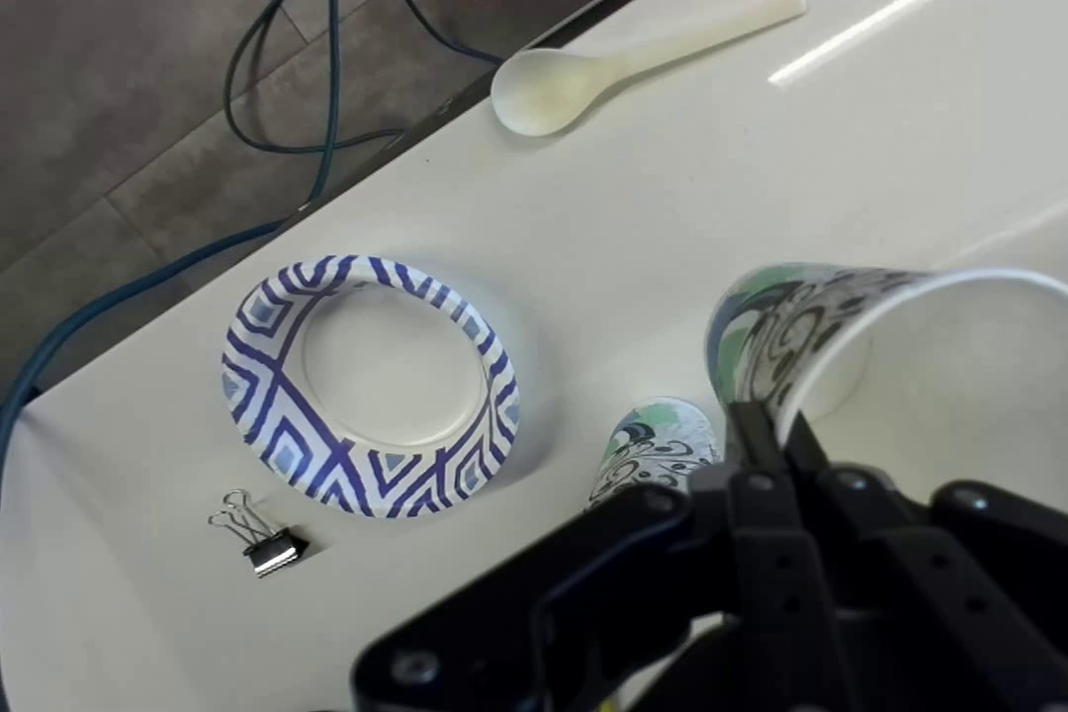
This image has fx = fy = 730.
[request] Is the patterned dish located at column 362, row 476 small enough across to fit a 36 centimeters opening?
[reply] Yes
